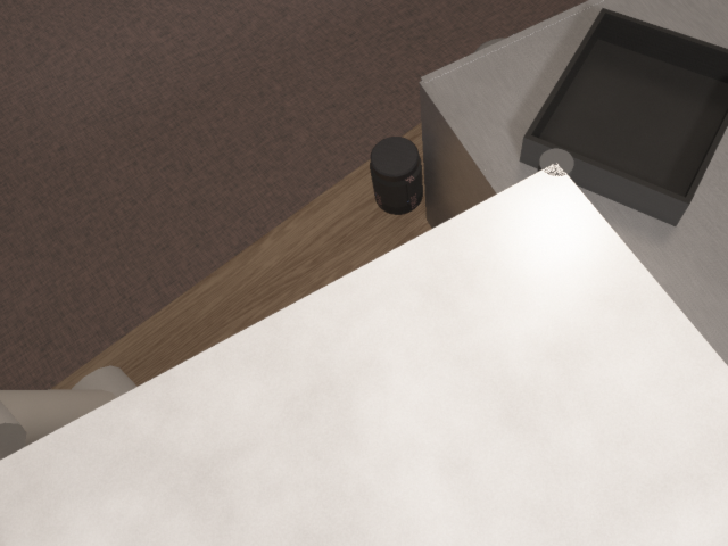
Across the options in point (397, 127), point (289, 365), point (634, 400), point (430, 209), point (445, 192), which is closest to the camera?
point (634, 400)

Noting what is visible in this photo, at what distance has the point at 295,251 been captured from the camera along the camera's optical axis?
89.9 centimetres

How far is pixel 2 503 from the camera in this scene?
0.891 ft

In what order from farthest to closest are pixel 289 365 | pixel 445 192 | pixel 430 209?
1. pixel 430 209
2. pixel 445 192
3. pixel 289 365

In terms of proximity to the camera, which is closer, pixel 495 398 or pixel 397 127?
pixel 495 398

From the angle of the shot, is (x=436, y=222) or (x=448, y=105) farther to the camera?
(x=436, y=222)

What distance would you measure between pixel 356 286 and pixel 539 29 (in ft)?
1.578

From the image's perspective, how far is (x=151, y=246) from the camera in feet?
6.055

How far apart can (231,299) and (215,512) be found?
63.1 centimetres

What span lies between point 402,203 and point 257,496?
64.2 centimetres

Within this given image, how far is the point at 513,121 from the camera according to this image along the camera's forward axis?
62.8 cm

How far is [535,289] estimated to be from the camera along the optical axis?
286 mm

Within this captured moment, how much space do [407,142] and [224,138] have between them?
1245 millimetres

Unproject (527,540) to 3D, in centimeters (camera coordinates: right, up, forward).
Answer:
(5.8, -9.6, 24.5)

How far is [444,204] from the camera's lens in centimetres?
77.9

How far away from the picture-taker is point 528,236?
29.7 centimetres

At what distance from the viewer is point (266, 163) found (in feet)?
6.305

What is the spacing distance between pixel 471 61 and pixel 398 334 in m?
0.452

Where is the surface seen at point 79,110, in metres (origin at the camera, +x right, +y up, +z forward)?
(-0.863, 0.491, 2.080)

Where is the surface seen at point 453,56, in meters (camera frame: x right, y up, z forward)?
(0.262, 0.636, 2.014)

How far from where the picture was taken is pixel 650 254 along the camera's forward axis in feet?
1.831

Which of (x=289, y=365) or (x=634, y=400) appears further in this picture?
(x=289, y=365)

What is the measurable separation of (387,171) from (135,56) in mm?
1619
